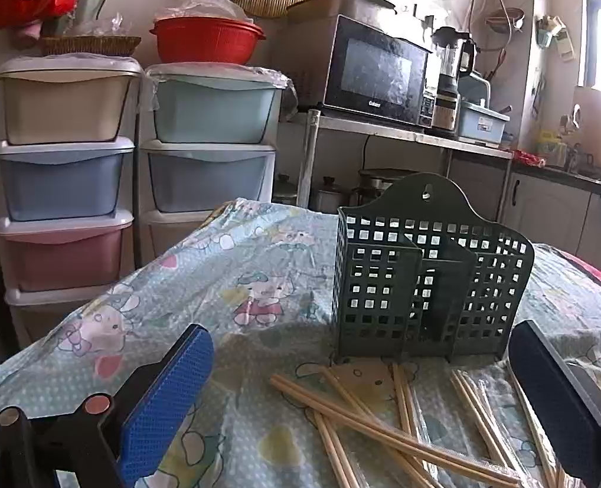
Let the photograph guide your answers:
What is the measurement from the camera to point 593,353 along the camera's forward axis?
291mm

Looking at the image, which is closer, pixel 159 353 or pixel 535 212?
pixel 159 353

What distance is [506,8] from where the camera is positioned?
148.2cm

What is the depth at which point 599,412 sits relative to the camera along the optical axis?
0.054 m

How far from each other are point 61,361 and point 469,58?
4.810 feet

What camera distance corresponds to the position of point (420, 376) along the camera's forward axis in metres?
0.285

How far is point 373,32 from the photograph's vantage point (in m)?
0.878

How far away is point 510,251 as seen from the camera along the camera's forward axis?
311 mm

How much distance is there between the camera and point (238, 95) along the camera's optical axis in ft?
2.509

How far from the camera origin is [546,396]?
7.4cm

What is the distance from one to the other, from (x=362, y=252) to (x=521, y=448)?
0.194m

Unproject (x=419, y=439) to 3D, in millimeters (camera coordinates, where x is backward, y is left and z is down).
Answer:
(-210, -75, 133)

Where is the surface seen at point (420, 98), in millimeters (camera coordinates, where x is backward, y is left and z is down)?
(-1066, -376, -471)

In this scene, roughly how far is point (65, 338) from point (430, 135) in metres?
1.127

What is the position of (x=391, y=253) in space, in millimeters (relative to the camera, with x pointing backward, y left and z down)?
(-281, -72, 8)

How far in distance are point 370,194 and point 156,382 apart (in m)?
1.127

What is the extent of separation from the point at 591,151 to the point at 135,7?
2196 millimetres

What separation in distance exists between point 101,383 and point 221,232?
1.171 feet

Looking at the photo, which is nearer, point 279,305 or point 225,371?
point 225,371

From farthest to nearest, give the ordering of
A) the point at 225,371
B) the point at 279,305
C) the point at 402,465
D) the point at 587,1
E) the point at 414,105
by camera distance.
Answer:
the point at 587,1
the point at 414,105
the point at 279,305
the point at 225,371
the point at 402,465

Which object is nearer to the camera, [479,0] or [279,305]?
[279,305]

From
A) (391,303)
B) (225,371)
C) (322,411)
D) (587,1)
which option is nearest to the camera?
(322,411)

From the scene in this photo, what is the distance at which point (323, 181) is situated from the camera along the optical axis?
1323 millimetres
